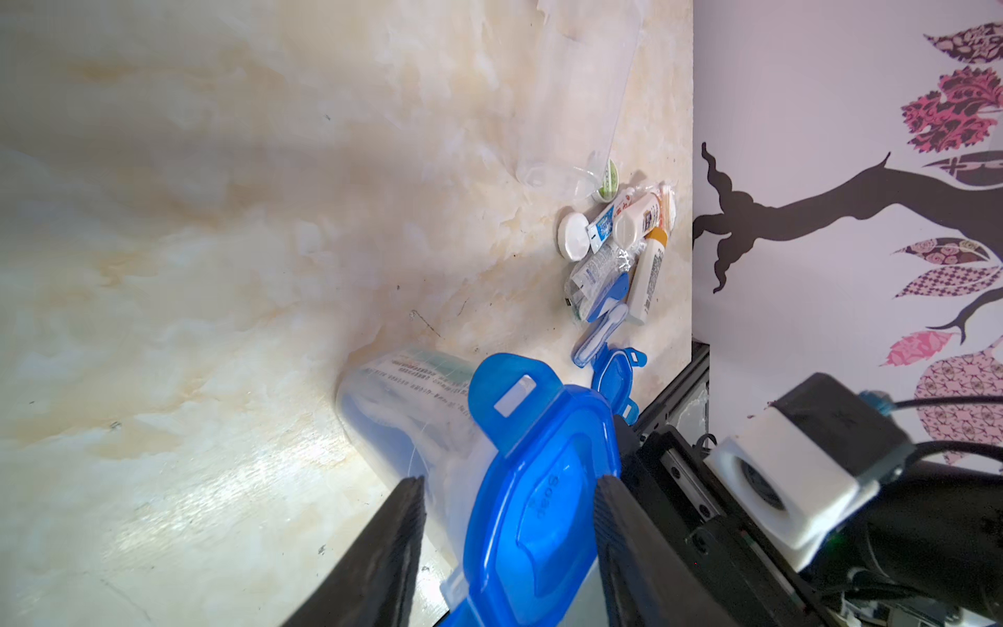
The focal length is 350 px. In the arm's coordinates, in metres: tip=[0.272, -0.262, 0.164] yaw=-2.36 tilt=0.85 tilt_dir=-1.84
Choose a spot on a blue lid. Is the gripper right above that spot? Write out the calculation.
Blue lid: pixel (545, 421)
Spot straight below the gripper: (321, 376)
Gap right in the image ≈ 0.027 m
Gap up in the image ≈ 0.010 m (measured parallel to the ground, though from here the point appears below the landing spot)
Image right, in the arm's axes = (cos(yaw), sin(yaw)) = (cos(-2.36), sin(-2.36)) = (-0.710, -0.704)
Image up, in the arm's axes = (-sin(yaw), cos(yaw)) = (0.704, -0.710)
Move = gap right * image right + gap up * image up = 0.027 * (-0.710, -0.704) + 0.010 * (0.704, -0.710) = (-0.012, -0.026) m
Goal = tip + move = (0.272, -0.262) + (-0.012, -0.026) = (0.260, -0.288) m
Length of the move = sqrt((-0.012)^2 + (-0.026)^2) = 0.029 m
Lined up (within 0.02 m)? 0.029 >= 0.02, so no
